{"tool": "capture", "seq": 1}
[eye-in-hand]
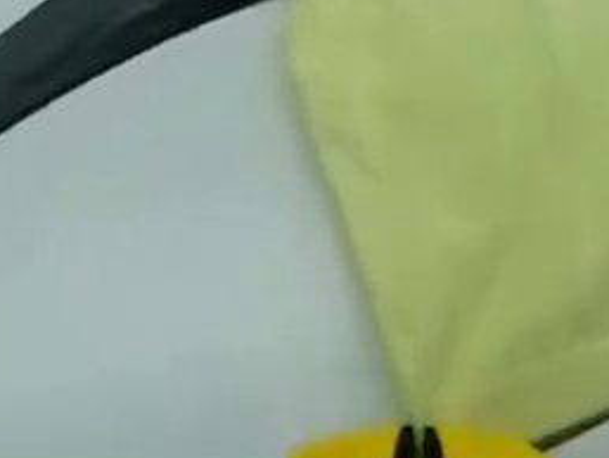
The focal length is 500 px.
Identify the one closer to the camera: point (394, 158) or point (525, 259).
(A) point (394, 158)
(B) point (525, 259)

(B) point (525, 259)

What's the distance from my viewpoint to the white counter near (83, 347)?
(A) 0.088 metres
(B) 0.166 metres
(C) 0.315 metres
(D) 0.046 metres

(B) 0.166 metres

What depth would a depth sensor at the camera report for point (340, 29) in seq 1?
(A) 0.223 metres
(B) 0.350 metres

(A) 0.223 metres

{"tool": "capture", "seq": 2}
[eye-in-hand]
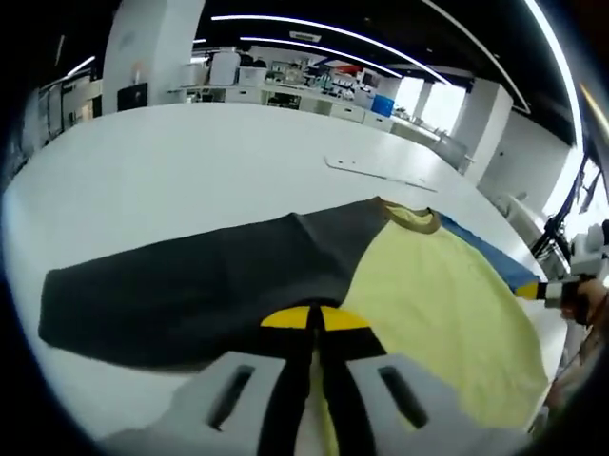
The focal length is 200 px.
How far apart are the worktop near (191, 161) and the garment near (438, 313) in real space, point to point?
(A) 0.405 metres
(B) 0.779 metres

(A) 0.405 metres

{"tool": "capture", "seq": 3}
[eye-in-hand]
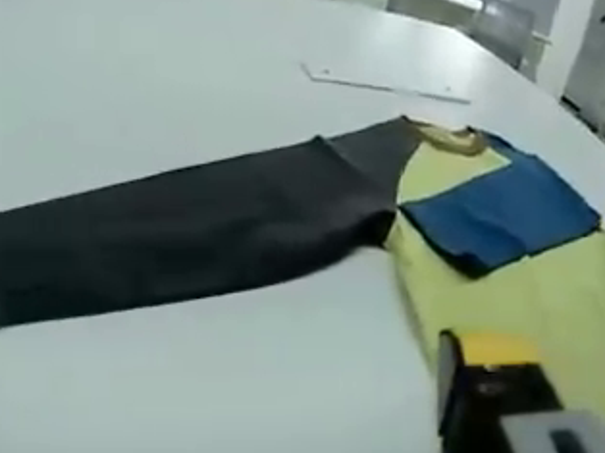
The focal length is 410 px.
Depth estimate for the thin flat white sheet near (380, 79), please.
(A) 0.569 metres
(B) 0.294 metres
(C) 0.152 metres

(A) 0.569 metres

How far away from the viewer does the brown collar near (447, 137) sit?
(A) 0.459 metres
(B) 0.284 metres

(A) 0.459 metres

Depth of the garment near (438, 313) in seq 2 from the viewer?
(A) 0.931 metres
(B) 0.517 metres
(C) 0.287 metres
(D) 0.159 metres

(D) 0.159 metres

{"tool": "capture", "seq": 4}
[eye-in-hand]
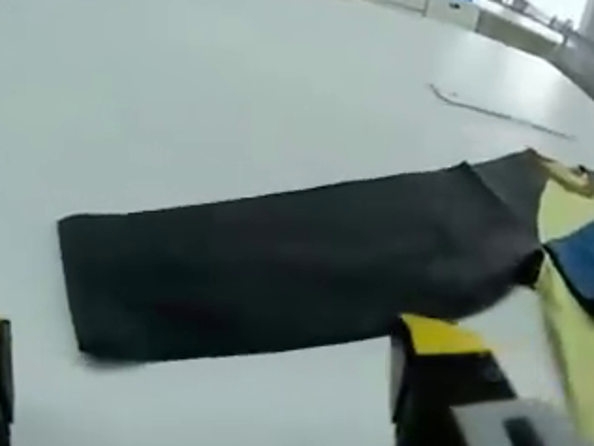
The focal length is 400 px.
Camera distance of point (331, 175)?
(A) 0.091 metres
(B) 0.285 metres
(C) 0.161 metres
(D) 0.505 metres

(B) 0.285 metres

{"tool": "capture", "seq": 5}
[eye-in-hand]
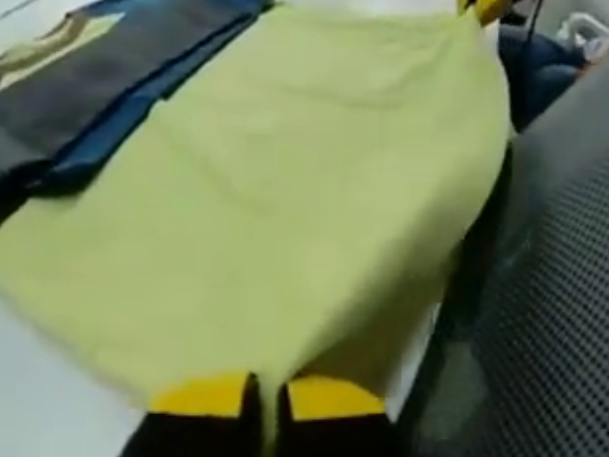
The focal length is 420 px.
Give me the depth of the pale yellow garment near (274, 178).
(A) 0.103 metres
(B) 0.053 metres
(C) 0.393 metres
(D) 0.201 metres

(D) 0.201 metres

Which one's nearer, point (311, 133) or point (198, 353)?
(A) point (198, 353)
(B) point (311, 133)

(A) point (198, 353)

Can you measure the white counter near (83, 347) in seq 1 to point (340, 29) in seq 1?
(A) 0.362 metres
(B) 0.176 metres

(B) 0.176 metres

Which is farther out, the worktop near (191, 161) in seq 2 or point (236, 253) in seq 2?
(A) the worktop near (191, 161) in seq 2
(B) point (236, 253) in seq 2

(A) the worktop near (191, 161) in seq 2

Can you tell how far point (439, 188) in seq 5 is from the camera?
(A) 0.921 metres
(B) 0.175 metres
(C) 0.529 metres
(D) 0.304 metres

(B) 0.175 metres

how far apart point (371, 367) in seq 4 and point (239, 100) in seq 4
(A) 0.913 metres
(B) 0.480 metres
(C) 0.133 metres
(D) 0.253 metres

(D) 0.253 metres

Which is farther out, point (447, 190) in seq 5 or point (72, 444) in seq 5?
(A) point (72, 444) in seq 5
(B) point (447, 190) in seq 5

(B) point (447, 190) in seq 5

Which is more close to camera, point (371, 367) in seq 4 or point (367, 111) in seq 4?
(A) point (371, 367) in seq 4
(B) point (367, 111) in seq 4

(A) point (371, 367) in seq 4

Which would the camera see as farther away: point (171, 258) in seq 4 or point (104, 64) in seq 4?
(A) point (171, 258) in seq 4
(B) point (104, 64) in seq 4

(B) point (104, 64) in seq 4

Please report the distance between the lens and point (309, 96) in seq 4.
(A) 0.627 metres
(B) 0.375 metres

(B) 0.375 metres

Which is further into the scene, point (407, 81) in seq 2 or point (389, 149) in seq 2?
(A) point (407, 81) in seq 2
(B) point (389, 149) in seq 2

(A) point (407, 81) in seq 2

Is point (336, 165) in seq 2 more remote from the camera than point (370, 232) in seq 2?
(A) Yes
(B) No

(A) Yes

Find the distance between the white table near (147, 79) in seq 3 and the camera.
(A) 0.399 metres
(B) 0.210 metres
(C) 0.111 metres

(A) 0.399 metres

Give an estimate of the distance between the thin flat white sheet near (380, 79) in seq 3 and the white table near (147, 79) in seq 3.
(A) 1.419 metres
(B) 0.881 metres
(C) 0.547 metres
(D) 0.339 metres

(D) 0.339 metres

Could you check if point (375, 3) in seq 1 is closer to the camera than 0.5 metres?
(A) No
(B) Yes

(B) Yes

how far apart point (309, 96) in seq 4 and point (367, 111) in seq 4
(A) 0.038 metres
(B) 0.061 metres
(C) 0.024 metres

(B) 0.061 metres

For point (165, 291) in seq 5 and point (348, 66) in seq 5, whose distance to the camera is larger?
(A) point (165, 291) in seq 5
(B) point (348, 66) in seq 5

(B) point (348, 66) in seq 5

